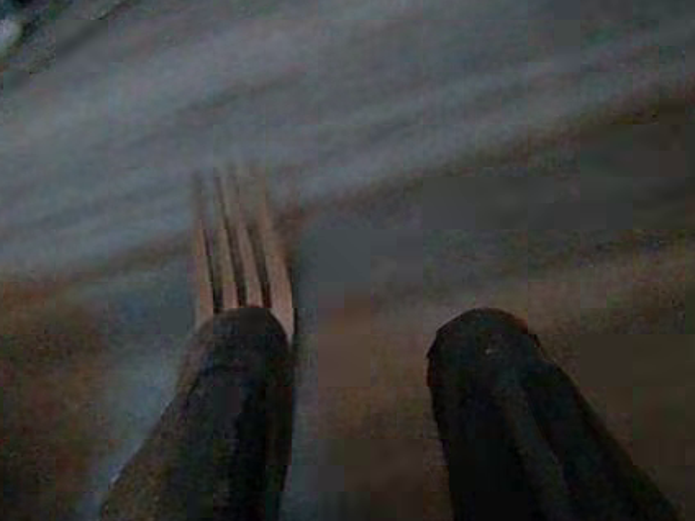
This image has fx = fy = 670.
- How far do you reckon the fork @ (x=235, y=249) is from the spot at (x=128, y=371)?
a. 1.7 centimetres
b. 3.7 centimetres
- b
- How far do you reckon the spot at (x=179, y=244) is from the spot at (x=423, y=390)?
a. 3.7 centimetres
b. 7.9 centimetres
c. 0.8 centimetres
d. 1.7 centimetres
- b
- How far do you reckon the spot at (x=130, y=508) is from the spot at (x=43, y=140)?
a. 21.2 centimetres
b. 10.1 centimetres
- a
